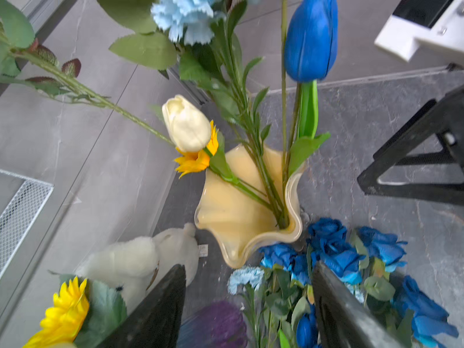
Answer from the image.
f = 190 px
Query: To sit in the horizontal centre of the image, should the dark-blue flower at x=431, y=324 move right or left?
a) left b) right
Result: a
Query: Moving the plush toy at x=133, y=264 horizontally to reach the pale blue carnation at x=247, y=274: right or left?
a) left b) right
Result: b
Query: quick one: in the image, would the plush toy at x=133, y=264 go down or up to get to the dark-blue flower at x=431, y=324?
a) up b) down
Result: b
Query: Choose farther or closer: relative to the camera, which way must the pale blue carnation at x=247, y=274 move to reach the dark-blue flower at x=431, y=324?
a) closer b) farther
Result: a
